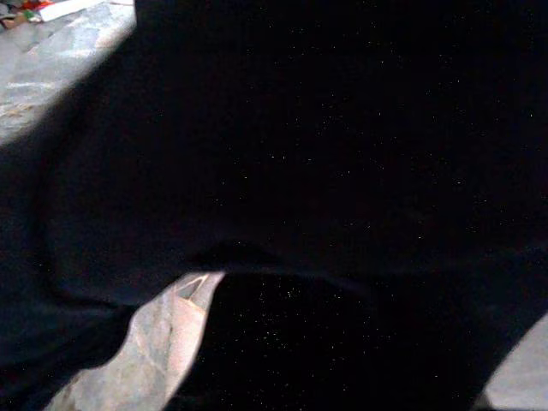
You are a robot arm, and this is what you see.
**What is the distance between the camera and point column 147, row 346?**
Around 75.8cm

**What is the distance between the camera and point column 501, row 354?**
Around 7.3cm

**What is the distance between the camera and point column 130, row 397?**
Around 70.4cm

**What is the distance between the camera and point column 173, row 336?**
Around 77.1cm

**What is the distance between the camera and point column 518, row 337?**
Around 7.2cm

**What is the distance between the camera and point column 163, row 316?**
Around 79.4cm

